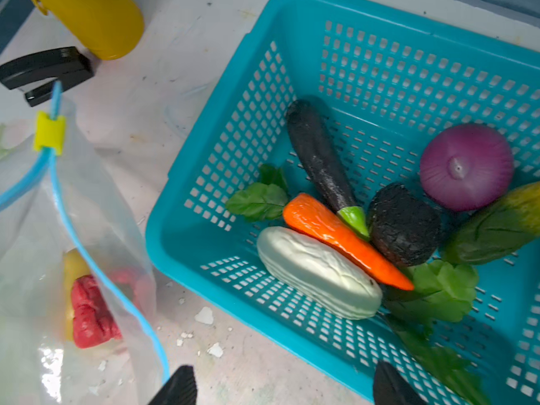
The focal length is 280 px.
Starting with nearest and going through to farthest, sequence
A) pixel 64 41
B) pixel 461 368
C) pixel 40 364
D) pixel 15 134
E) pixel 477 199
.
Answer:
pixel 461 368 → pixel 477 199 → pixel 40 364 → pixel 15 134 → pixel 64 41

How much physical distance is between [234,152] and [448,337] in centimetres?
26.4

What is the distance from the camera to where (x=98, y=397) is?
0.997ft

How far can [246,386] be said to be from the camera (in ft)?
0.93

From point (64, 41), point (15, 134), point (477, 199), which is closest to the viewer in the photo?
point (477, 199)

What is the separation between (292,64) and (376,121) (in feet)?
0.36

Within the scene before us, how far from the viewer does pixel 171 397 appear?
77 mm

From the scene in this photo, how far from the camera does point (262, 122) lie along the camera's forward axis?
11.75 inches

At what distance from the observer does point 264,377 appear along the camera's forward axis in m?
0.28

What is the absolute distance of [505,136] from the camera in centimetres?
25.9

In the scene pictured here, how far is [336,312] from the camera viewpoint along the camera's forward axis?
25.2 centimetres

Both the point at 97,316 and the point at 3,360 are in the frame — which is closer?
the point at 97,316

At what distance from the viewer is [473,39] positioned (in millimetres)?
223

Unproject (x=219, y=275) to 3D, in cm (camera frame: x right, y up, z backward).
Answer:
(-3.9, -5.5, -22.4)

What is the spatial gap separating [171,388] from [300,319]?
149 mm

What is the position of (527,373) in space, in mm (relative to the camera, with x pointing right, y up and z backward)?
(215, -133, -220)

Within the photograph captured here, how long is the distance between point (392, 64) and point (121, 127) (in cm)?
33.7

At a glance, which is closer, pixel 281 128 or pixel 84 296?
pixel 84 296

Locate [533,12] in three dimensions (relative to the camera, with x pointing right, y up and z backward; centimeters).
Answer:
(32.4, 21.8, -34.6)

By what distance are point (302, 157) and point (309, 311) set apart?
145 mm

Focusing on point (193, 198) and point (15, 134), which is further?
point (15, 134)

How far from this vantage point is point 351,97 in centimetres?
31.7

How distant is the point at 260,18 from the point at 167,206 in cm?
17.7
